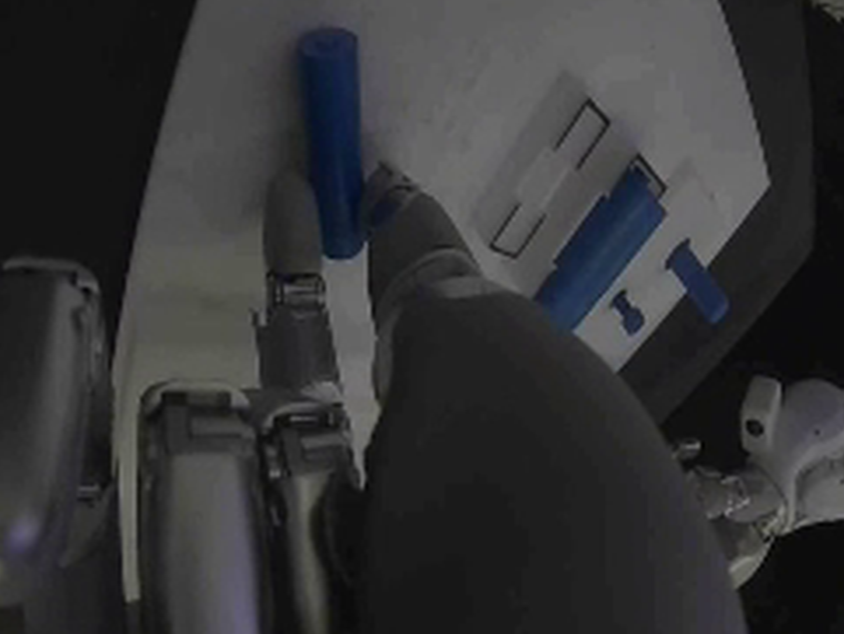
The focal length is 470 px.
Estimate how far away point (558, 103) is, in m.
0.155
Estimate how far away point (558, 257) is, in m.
0.187
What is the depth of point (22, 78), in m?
0.084
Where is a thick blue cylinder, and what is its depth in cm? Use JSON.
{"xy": [327, 61], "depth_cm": 10.0}
